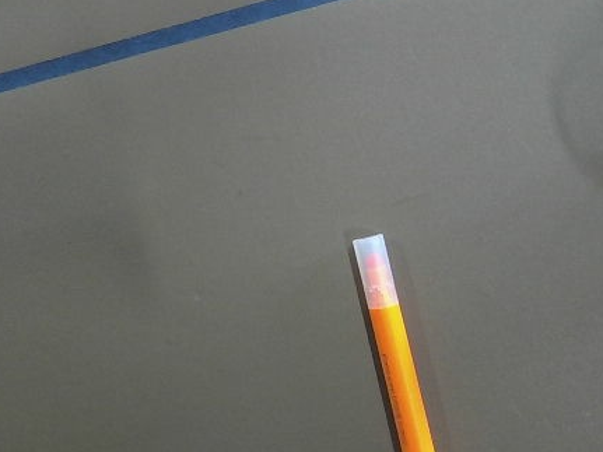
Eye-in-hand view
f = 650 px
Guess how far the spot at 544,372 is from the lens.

About 34.0 centimeters.

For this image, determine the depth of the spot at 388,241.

About 33.9 centimeters.

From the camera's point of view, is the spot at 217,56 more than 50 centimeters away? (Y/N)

N.

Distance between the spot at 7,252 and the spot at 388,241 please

About 20.0 centimeters.

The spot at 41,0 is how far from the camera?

About 33.6 centimeters.

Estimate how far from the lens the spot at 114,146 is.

About 33.6 centimeters.

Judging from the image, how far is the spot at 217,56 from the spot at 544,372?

About 23.3 centimeters.

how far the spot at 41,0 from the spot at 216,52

About 9.8 centimeters.

